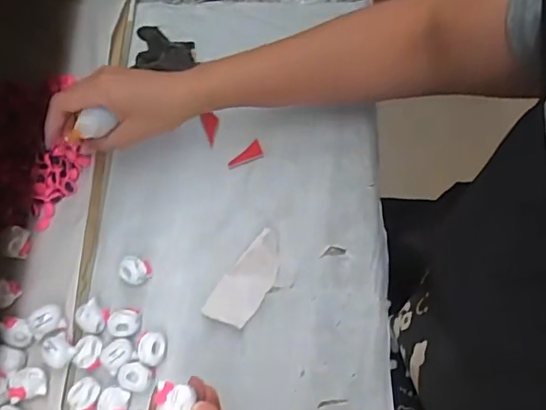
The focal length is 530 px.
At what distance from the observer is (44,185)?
456 mm

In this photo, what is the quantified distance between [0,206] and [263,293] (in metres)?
0.237

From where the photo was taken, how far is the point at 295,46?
43.3 cm

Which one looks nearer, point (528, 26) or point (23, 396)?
point (528, 26)

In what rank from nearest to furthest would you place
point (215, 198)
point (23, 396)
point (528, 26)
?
point (528, 26), point (23, 396), point (215, 198)

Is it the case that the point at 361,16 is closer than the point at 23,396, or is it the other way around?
the point at 23,396

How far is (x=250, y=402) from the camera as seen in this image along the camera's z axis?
0.391 metres

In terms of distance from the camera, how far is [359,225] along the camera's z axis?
1.491ft

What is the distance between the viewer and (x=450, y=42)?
41.2cm

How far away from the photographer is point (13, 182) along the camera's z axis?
453 millimetres

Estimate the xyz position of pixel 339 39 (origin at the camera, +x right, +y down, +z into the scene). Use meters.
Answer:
(0.054, -0.134, 0.430)

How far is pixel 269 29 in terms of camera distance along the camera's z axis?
0.549m

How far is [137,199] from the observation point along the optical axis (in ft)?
1.588

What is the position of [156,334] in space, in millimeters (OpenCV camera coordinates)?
(-90, 101, 412)

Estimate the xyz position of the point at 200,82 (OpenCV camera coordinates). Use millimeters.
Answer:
(-59, -98, 427)

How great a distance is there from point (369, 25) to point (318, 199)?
0.491 feet

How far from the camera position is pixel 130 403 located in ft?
1.298

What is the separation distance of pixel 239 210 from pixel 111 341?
0.149 metres

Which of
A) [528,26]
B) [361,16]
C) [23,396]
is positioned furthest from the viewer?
[361,16]

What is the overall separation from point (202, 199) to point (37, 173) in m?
0.142

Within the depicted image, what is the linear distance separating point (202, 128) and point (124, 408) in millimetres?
245

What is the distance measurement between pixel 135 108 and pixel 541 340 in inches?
12.51
